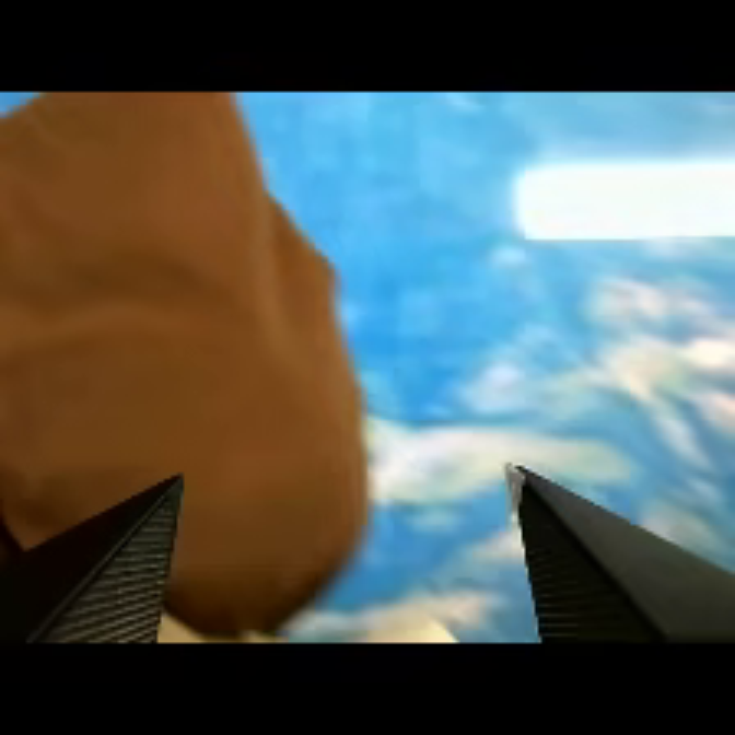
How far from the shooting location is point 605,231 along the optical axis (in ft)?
0.99

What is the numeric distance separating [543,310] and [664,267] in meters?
0.05

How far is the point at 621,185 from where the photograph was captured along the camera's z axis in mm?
300

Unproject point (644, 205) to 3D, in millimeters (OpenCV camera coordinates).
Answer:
(115, -67, 299)

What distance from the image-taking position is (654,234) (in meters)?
0.30

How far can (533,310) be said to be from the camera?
303 mm

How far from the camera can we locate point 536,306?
0.995 feet

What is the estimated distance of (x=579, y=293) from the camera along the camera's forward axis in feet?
0.99

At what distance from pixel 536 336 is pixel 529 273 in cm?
2.4

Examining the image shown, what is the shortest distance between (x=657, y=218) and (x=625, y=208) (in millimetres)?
13

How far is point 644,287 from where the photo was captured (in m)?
0.30

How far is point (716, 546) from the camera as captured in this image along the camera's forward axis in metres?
0.30

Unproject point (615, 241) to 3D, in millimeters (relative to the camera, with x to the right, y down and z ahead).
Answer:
(104, -53, 301)

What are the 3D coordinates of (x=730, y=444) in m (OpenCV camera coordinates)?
(0.148, 0.025, 0.301)

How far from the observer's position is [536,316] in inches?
11.94
